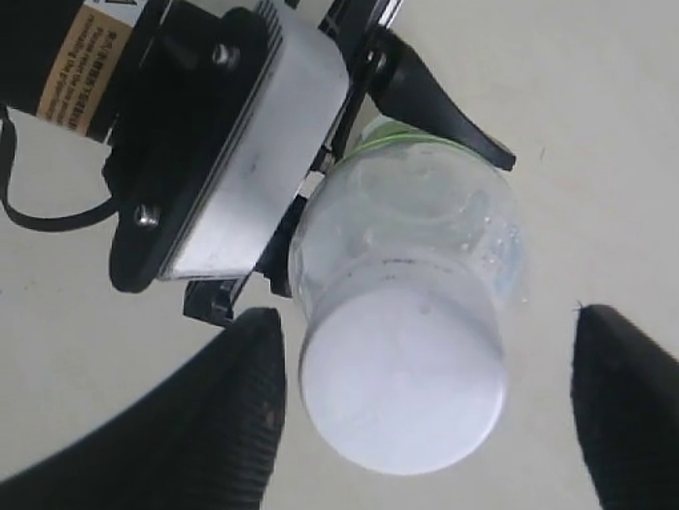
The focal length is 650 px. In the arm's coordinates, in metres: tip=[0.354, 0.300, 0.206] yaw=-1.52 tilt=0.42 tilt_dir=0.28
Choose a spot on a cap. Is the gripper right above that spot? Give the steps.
Cap: at (402, 390)
Where the gripper would land: (432, 358)
Error right in the picture ~ -0.005 m
Error up in the picture ~ -0.006 m
Picture right, in the arm's axes = (cos(yaw), sin(yaw)) = (cos(-1.52), sin(-1.52)) = (0.051, -0.999)
Picture up, in the arm's axes = (-sin(yaw), cos(yaw)) = (0.999, 0.051)
Move = error right * picture right + error up * picture up = -0.005 * (0.051, -0.999) + (-0.006) * (0.999, 0.051) = (-0.006, 0.005) m
Goal = tip + move = (0.354, 0.300) + (-0.006, 0.005) = (0.348, 0.305) m
Distance to move = sqrt((-0.006)**2 + 0.005**2) = 0.008 m
Lined up (within 0.02 m)? 0.008 < 0.02, so yes
